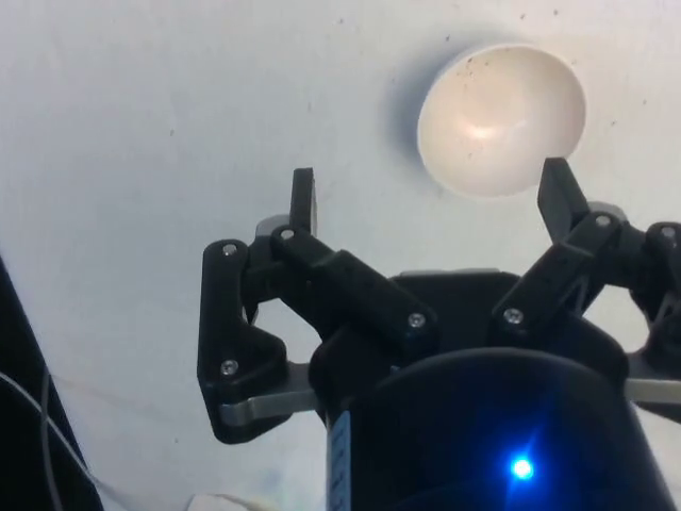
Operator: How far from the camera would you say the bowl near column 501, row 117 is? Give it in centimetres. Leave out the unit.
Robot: 50.2
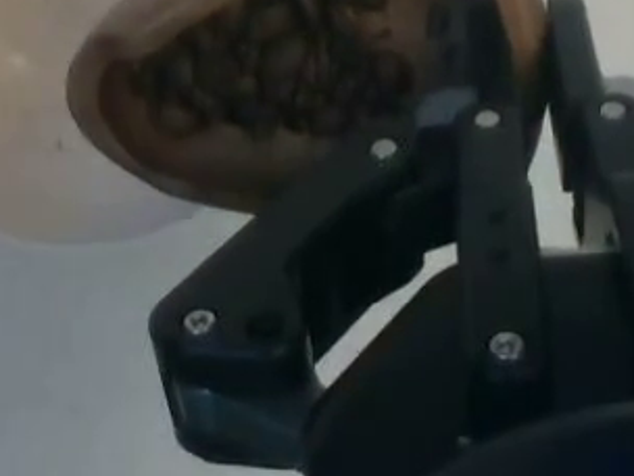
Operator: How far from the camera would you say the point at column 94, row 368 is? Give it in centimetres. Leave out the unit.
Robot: 46.9
